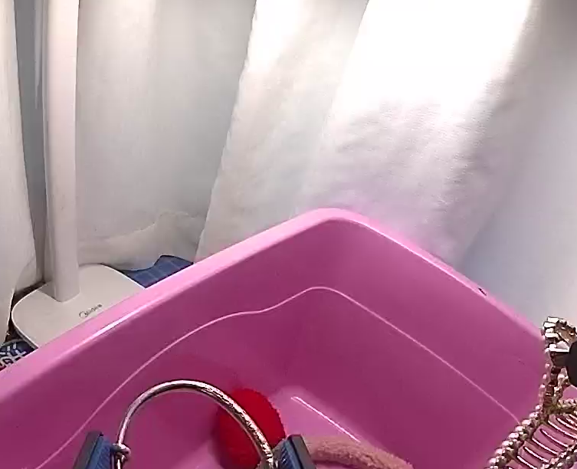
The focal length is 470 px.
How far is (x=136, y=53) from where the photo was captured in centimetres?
36.9

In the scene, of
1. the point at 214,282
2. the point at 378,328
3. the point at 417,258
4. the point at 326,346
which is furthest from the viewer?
the point at 326,346

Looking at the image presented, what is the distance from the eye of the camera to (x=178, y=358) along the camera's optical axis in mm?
274

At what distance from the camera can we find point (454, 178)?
0.316 metres

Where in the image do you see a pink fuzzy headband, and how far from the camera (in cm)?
[363,467], 37.4 cm

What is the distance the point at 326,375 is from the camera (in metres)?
0.417

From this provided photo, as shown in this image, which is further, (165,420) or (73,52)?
(73,52)

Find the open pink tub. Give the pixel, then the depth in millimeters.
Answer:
(349,243), 372 millimeters

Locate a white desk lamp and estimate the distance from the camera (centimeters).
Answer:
[64, 197], 39.1 centimeters

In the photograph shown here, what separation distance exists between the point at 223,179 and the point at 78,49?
0.583 ft

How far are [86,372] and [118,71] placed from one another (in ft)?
0.872

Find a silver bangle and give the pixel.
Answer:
[164, 419]

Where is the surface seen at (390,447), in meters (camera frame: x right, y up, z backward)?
(0.101, -0.189, -0.395)

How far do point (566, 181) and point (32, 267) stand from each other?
49.6cm

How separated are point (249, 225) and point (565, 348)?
0.345m

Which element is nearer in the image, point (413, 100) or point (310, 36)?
point (413, 100)

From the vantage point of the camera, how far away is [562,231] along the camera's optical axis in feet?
1.102

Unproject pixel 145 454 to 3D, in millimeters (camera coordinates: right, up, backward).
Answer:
(-97, -152, -290)

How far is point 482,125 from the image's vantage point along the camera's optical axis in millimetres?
290

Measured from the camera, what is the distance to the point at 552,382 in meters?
0.151

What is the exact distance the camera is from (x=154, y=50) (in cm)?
39.4
